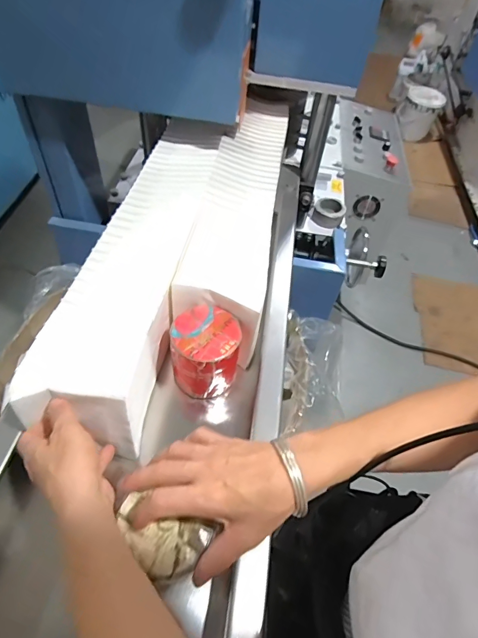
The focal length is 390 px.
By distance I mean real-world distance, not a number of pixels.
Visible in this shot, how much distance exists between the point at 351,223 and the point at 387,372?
0.614 metres

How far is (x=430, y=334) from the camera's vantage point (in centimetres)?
165.6

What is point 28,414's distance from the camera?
15.24 inches

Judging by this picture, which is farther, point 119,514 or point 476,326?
point 476,326

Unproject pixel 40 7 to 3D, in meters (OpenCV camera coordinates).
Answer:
(-0.268, -0.421, 0.527)

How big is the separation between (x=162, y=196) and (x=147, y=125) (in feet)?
0.808

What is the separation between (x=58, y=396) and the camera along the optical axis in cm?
38.4

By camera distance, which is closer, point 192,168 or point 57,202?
point 192,168

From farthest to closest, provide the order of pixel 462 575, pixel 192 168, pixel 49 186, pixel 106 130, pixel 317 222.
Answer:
1. pixel 106 130
2. pixel 317 222
3. pixel 49 186
4. pixel 192 168
5. pixel 462 575

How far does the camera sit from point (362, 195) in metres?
1.236

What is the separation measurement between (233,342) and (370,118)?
4.208 ft

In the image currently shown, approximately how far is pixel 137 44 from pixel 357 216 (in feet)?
3.035

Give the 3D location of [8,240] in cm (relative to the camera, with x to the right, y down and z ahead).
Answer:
(-100.1, -34.0, 170.2)

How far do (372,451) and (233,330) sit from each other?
0.216 m

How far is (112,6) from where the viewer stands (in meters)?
0.528

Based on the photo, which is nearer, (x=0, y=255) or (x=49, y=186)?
(x=49, y=186)

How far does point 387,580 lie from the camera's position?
251mm

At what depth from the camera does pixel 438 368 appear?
156.7 centimetres

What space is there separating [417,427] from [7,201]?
1843 mm

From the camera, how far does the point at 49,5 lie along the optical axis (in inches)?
20.77

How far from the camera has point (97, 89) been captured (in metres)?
0.608

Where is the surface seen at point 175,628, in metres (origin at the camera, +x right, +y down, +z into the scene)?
(-0.047, 0.226, 0.285)

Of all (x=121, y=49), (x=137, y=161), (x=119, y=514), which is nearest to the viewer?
(x=119, y=514)
